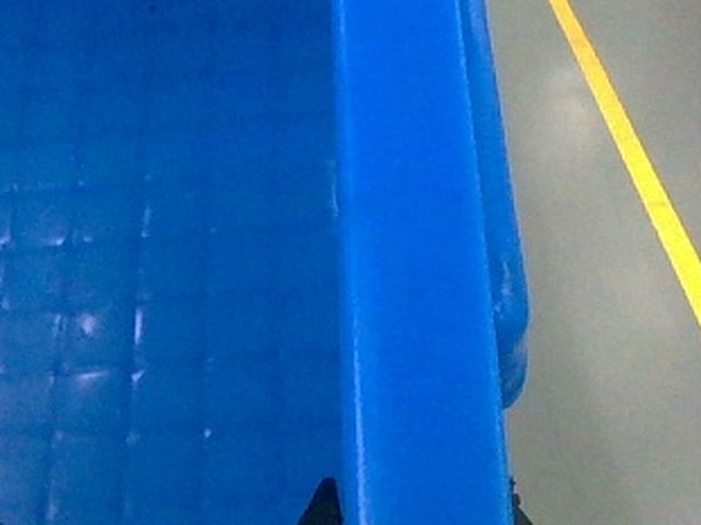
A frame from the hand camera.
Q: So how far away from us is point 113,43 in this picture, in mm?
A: It's 314 millimetres away.
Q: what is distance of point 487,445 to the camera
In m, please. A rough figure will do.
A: The camera is 0.08 metres from point 487,445.
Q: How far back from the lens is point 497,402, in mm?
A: The depth is 85 millimetres.
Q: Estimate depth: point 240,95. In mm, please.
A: Somewhere near 302 millimetres.
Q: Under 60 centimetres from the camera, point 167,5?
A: Yep.
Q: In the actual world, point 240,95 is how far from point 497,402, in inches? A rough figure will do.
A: Straight line: 9 inches.
